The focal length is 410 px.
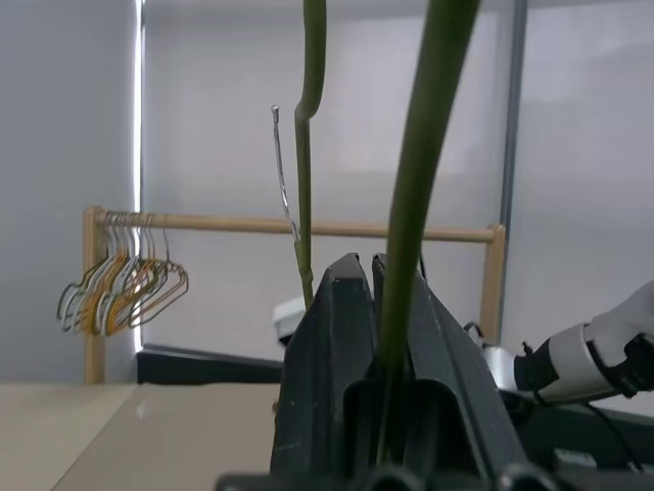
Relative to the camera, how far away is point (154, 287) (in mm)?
776

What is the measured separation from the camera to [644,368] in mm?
324

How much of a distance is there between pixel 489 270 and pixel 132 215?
67.6 centimetres

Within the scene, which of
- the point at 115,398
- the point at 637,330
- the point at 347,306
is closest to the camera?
the point at 347,306

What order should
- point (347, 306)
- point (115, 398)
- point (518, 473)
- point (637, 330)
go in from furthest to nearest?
point (115, 398)
point (637, 330)
point (347, 306)
point (518, 473)

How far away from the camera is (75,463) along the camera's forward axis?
1.668ft

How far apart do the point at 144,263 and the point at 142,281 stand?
3.8cm

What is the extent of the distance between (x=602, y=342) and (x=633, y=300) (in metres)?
0.045

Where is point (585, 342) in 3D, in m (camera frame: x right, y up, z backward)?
(0.238, -0.088, -0.363)

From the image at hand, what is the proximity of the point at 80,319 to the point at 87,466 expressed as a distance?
0.224 metres

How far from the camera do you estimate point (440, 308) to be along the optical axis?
7.4 centimetres

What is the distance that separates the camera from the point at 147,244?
78.1cm

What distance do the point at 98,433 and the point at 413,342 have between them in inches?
26.59

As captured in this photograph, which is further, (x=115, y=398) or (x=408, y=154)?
(x=115, y=398)

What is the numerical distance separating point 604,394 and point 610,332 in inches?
2.32

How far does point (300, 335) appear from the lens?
0.231ft

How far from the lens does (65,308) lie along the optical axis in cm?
64.1

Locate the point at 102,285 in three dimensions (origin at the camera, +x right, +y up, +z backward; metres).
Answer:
(-0.384, -0.068, -0.684)

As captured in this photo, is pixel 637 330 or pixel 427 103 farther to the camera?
pixel 637 330

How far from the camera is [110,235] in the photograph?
29.44 inches

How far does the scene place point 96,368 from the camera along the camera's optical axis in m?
0.747

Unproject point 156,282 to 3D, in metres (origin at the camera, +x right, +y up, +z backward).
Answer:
(-0.332, -0.072, -0.784)
